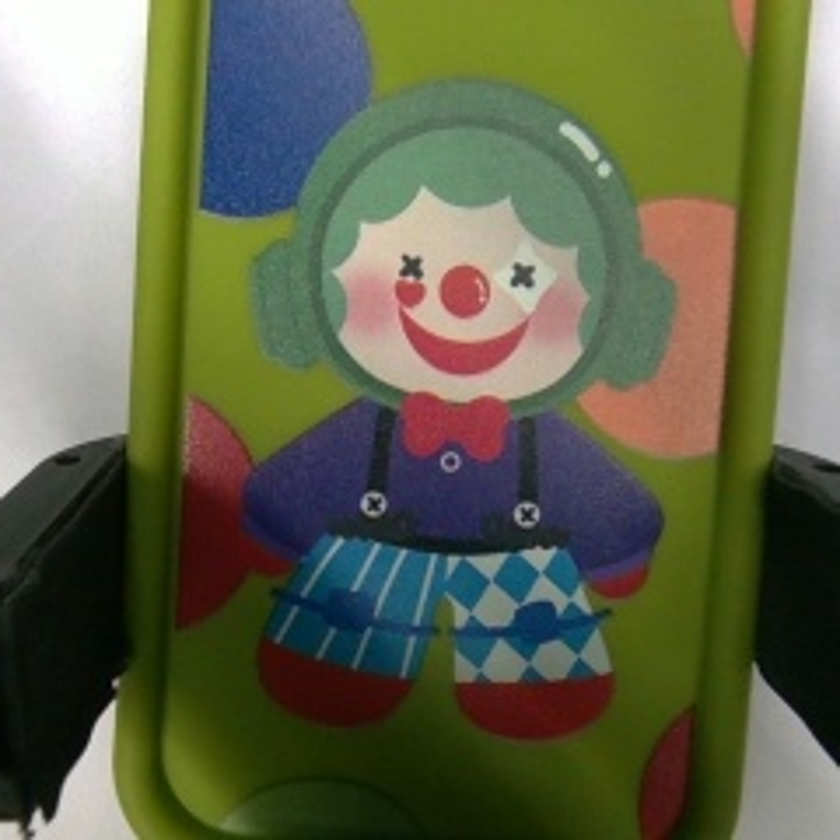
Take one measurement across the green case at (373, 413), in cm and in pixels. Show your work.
True span ≈ 6.4 cm
Endpoints: (135, 403), (771, 431)
Apparent span = √((771 - 135)² + (431 - 403)²) = 637 px
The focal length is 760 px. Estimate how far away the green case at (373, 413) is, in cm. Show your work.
Distance = focal length · true span / apparent span = 760 · 6.4 / 637 = 7.6 cm
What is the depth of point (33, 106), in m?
0.101
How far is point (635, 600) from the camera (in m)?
0.077
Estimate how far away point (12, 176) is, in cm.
10.2
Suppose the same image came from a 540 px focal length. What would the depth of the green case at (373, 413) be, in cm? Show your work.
Distance = focal length · true span / apparent span = 540 · 6.4 / 637 = 5.4 cm
